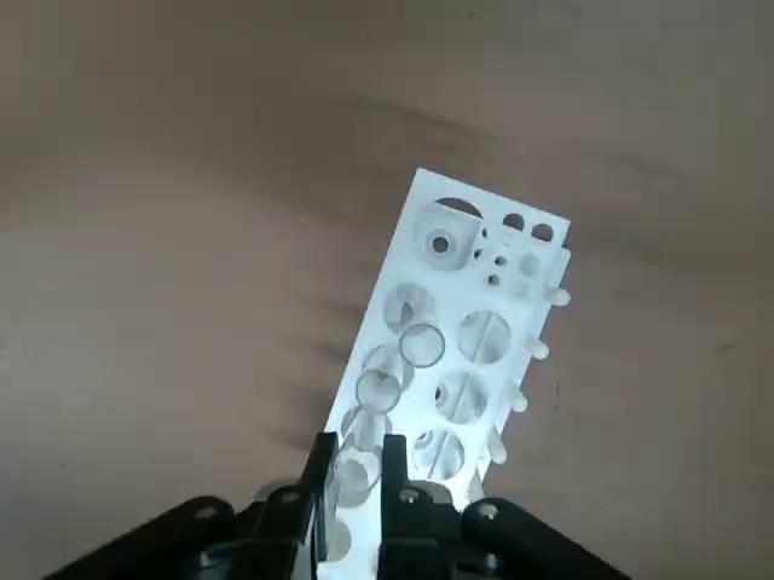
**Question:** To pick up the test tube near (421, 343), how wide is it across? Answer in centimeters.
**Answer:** 1.7

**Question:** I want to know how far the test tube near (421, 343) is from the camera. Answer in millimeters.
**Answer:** 184

